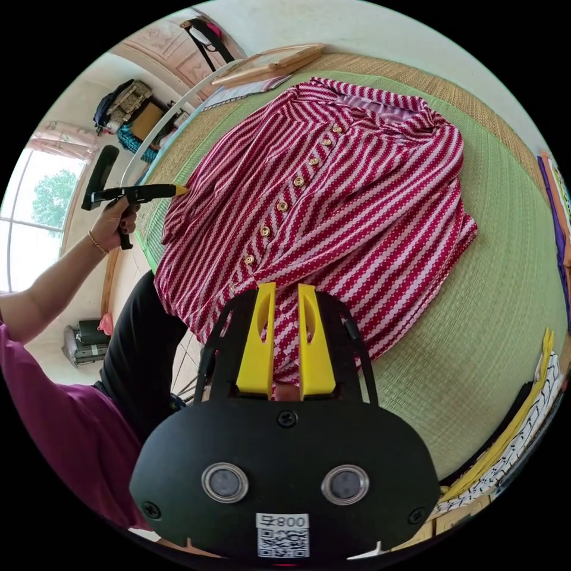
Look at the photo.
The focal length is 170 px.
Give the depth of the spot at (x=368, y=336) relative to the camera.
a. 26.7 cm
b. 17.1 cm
b. 17.1 cm

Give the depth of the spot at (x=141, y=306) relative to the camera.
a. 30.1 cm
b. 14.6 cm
a. 30.1 cm

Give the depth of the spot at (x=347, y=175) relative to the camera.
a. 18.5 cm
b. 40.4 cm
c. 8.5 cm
a. 18.5 cm

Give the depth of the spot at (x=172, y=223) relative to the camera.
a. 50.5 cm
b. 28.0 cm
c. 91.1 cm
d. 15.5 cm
b. 28.0 cm

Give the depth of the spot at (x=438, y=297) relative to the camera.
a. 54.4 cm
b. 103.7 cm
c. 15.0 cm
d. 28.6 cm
c. 15.0 cm

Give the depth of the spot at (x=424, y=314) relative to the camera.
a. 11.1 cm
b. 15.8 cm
b. 15.8 cm

